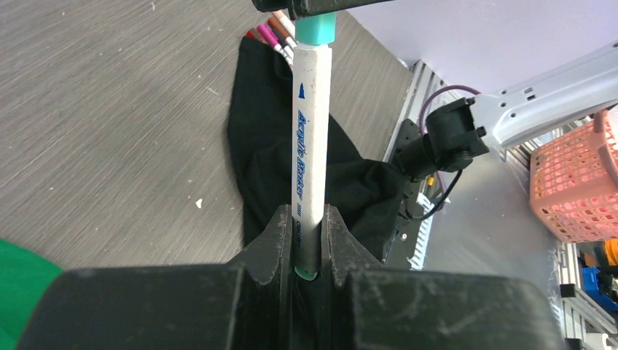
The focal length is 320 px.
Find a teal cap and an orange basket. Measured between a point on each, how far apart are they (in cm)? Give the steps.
Teal cap: at (316, 25), depth ≈ 9.1 cm
Orange basket: at (573, 169), depth ≈ 66.7 cm
Offset in the image plane ≈ 56.6 cm
Depth offset = 66.7 − 9.1 = 57.6 cm
Straight-line distance = √(offset in the image plane² + depth offset²) = √(56.6² + 57.6²) = 80.8 cm
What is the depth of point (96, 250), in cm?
28.2
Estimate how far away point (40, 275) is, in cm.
24.7
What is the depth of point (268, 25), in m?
0.488
